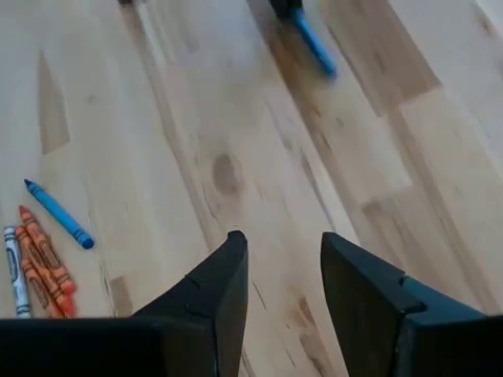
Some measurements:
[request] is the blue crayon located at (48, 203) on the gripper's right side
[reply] No
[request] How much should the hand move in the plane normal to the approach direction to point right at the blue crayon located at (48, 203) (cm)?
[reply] 18.1 cm to the left; 5.3 cm down
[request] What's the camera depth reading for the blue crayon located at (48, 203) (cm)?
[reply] 27.5 cm
